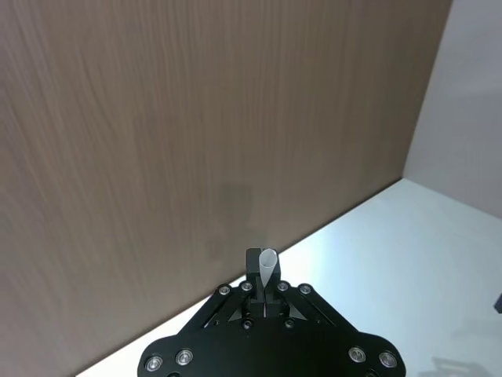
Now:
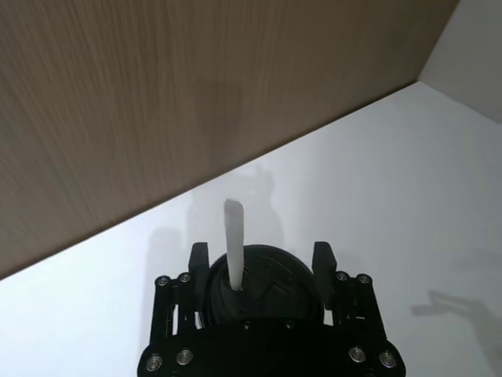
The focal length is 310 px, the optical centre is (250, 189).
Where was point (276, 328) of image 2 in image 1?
on the gripper
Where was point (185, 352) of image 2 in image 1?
on the gripper
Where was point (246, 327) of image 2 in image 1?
on the gripper
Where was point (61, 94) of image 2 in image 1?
[132, 226]
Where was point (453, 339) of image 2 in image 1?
out of view
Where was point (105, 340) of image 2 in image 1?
out of view
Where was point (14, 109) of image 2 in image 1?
[106, 238]
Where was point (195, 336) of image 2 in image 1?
on the gripper
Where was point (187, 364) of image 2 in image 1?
on the gripper
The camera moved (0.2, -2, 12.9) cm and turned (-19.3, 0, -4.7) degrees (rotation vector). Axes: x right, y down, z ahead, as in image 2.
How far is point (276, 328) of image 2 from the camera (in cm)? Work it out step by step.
Same point in image 1: it moves with the camera, so can't triangulate
Depth by eye: about 12.9 cm
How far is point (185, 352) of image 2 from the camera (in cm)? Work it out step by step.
Same point in image 1: it moves with the camera, so can't triangulate
Depth by eye: about 12.4 cm
